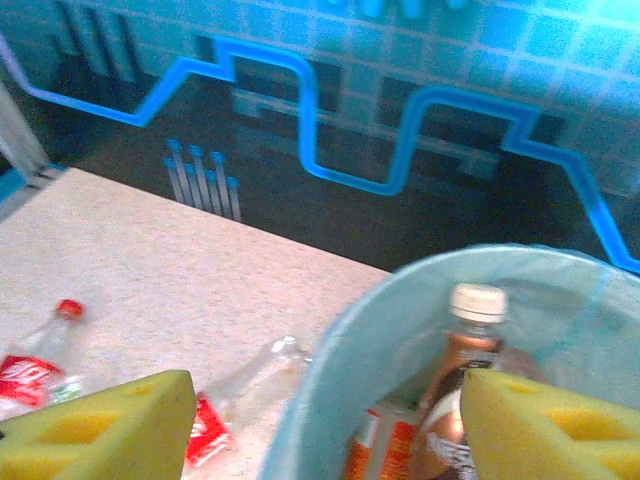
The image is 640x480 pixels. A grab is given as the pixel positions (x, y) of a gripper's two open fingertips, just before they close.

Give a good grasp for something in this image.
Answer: [[62, 330], [88, 302]]

